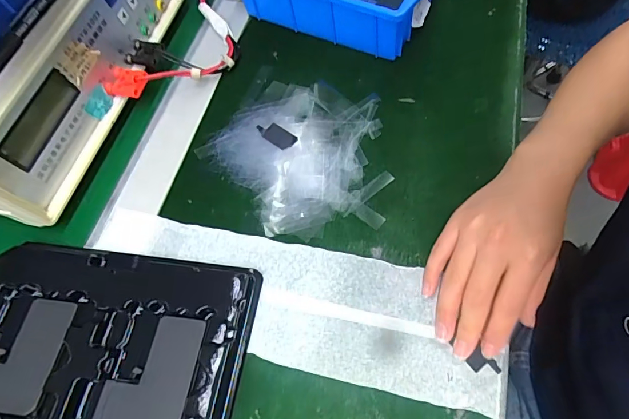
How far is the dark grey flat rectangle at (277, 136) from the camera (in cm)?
37.2
